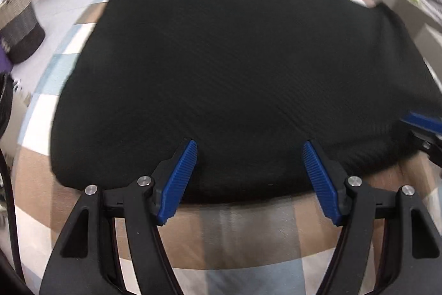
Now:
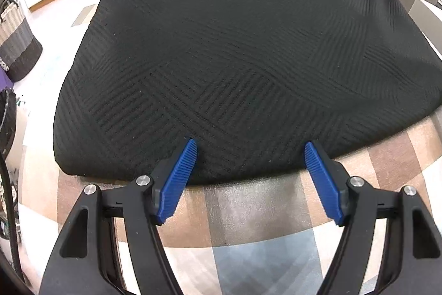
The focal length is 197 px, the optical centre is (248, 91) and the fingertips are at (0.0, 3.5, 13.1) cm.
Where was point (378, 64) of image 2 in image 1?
[381, 94]
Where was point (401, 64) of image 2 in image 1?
[403, 96]
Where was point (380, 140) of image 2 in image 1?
[373, 172]
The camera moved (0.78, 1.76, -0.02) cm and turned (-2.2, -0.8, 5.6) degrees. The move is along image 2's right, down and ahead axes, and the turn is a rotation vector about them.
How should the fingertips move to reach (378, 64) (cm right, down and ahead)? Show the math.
In image 1: (381, 94)
Lens distortion: too large to triangulate
Depth by eye: about 20.4 cm
Right of the camera: about 16.2 cm
Down from the camera: about -3.3 cm
Offset = (right, down, depth) - fingertips = (16.2, -3.3, 20.4) - (0.0, 3.5, 13.1) = (16.2, -6.8, 7.3) cm
Would the fingertips close on that exact spot? no
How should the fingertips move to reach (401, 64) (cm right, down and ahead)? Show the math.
In image 1: (403, 96)
Lens distortion: too large to triangulate
Depth by eye: about 21.0 cm
Right of the camera: about 21.2 cm
Down from the camera: about -3.7 cm
Offset = (right, down, depth) - fingertips = (21.2, -3.7, 21.0) - (0.0, 3.5, 13.1) = (21.2, -7.2, 7.9) cm
Would the fingertips close on that exact spot? no
